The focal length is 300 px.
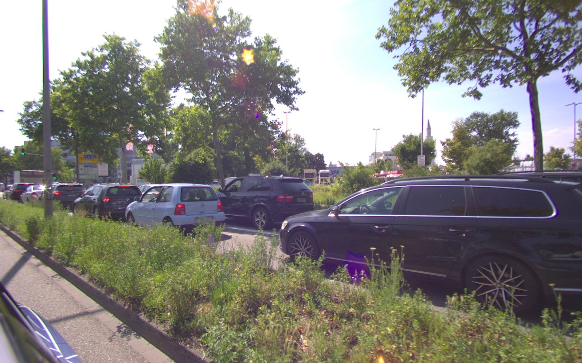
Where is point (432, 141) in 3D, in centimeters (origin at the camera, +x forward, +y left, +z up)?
(3879, -1873, 488)

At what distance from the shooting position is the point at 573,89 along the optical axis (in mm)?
9089

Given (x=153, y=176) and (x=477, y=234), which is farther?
(x=153, y=176)

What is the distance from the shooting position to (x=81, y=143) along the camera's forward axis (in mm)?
40142

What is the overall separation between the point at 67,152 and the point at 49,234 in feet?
120

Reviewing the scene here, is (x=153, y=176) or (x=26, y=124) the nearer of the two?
(x=26, y=124)

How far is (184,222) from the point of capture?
7524 millimetres

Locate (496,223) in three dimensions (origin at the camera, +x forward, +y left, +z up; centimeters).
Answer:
(332, -231, -46)

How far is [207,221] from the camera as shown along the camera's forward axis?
8.00 meters

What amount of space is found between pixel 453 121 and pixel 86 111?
1173 inches

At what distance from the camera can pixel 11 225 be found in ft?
30.5

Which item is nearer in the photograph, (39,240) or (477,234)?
(477,234)

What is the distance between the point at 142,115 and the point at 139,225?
22.1 metres

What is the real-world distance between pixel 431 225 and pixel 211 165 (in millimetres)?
34038

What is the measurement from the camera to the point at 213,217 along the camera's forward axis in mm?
8215

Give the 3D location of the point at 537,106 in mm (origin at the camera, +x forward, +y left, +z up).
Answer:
(8648, -7188, 2073)

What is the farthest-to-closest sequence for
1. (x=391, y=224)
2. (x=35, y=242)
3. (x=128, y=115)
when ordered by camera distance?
(x=128, y=115)
(x=35, y=242)
(x=391, y=224)

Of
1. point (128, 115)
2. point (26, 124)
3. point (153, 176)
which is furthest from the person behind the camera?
point (153, 176)

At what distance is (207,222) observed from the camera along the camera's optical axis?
8041 millimetres

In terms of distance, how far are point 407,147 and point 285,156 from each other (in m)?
24.4

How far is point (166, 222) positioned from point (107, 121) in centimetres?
2502

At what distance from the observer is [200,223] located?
7.93 meters

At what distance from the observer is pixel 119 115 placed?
83.1ft
